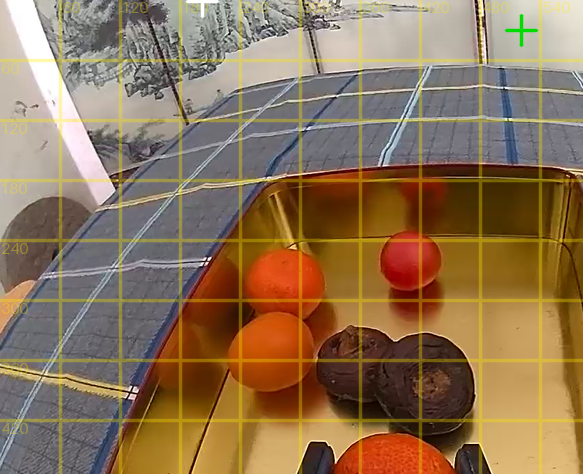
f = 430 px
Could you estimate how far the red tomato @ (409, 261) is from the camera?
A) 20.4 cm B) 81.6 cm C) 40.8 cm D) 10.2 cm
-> A
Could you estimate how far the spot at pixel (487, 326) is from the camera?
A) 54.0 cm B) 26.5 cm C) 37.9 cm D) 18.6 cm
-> D
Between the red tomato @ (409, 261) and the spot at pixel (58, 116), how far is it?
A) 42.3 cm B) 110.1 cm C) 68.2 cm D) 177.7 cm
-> D
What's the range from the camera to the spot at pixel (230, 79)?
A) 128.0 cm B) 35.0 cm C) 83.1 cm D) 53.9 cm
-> A
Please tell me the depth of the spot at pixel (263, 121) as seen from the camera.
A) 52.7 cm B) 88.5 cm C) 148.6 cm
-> A
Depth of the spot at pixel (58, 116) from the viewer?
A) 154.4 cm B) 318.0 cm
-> A
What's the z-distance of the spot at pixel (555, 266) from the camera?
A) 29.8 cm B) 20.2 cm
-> B
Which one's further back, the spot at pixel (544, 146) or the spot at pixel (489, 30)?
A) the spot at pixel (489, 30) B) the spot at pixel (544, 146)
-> A
